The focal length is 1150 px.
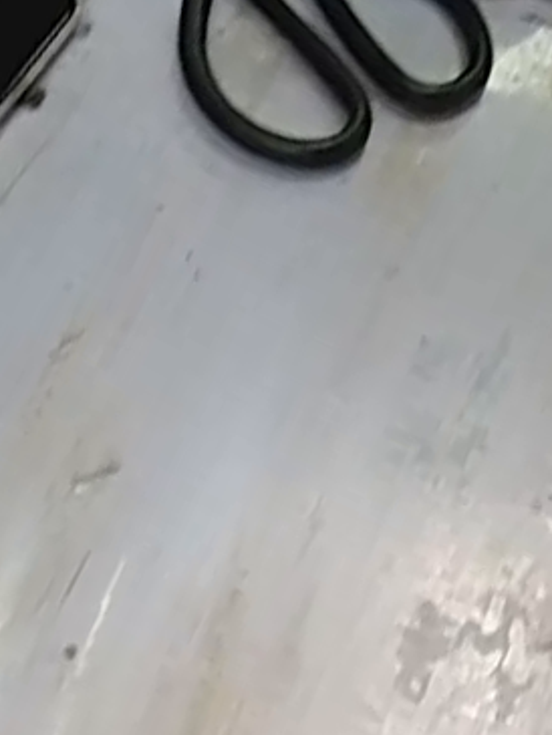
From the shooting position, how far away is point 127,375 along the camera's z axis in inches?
13.04

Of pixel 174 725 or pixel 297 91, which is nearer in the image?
pixel 174 725

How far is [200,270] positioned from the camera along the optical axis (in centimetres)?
34.7

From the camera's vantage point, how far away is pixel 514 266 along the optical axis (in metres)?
0.353

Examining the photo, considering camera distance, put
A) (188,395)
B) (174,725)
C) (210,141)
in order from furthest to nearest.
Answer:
(210,141) > (188,395) > (174,725)

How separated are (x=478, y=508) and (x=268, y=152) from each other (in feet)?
0.430

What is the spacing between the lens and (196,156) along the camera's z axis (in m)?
0.364

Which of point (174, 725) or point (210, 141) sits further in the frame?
point (210, 141)

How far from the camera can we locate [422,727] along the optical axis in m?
0.291

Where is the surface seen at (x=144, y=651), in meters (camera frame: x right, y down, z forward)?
(-0.033, 0.072, 0.296)

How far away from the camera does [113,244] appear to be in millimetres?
349

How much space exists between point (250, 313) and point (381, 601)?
0.303 feet

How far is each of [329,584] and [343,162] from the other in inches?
5.50

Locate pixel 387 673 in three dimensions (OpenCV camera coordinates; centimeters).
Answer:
(2.9, 7.7, 29.6)

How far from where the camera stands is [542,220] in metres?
0.364

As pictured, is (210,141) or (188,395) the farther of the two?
(210,141)

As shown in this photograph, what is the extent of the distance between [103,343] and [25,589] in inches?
2.93

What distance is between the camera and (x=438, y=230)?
0.357 meters

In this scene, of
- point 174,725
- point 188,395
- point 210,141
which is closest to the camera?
point 174,725

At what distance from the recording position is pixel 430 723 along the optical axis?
29.1 centimetres

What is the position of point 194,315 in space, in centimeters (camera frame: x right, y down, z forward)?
(-2.4, -1.6, 34.2)

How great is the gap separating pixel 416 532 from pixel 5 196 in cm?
16.3

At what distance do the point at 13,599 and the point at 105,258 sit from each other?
105mm
